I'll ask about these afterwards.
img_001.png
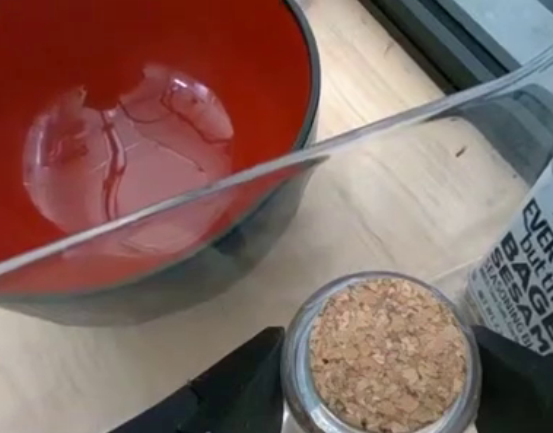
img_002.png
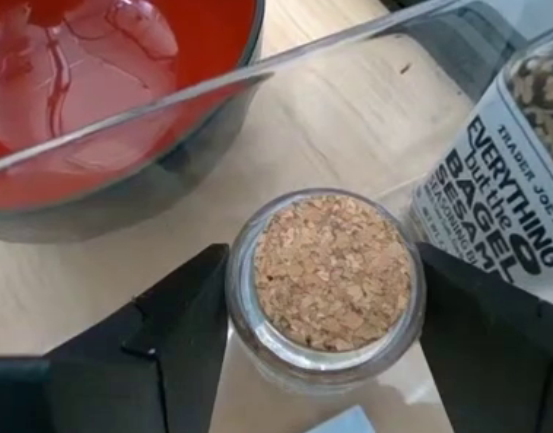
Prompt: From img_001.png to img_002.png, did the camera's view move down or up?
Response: down

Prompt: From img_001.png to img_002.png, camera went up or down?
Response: down

